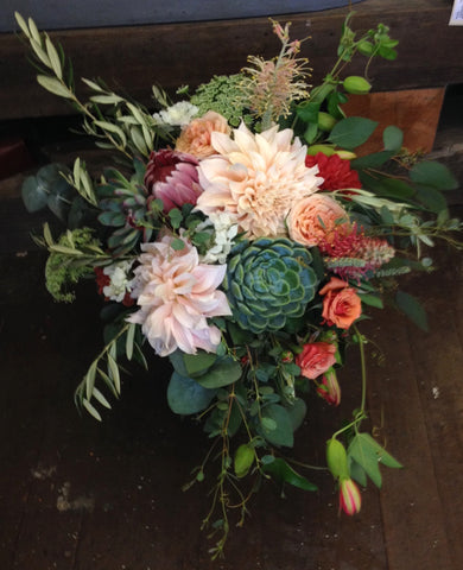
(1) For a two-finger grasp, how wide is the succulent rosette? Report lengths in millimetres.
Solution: 118 millimetres
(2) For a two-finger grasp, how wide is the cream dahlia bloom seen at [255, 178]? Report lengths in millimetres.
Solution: 138 millimetres
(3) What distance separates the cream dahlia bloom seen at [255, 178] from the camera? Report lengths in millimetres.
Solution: 1014 millimetres
